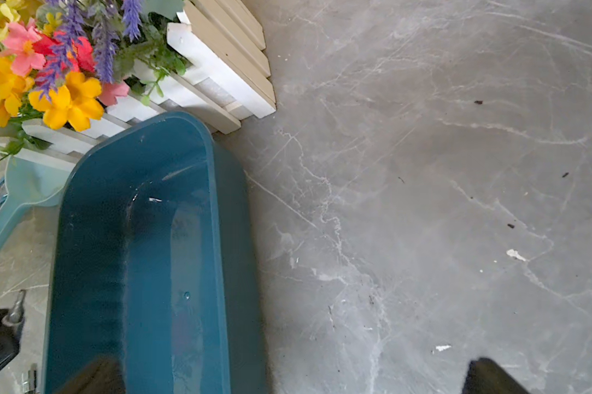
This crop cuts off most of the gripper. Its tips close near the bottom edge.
<question>Does the dark teal storage box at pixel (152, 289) lie on the left-hand or right-hand side of the gripper?</question>
<answer>left</answer>
<question>Looking at this photo, what's the depth of the dark teal storage box? A rough figure will do.</question>
<answer>330 millimeters</answer>
